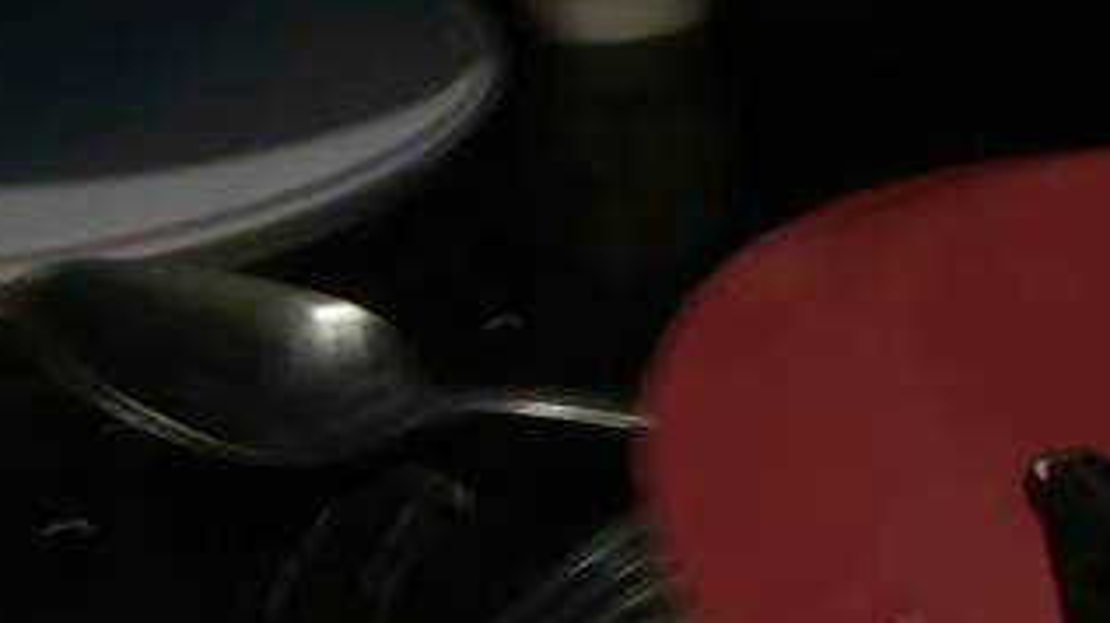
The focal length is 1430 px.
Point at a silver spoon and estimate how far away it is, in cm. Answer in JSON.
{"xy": [246, 369], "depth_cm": 23.6}
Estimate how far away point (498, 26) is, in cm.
47.9
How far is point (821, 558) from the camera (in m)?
0.19
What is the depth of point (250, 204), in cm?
33.8
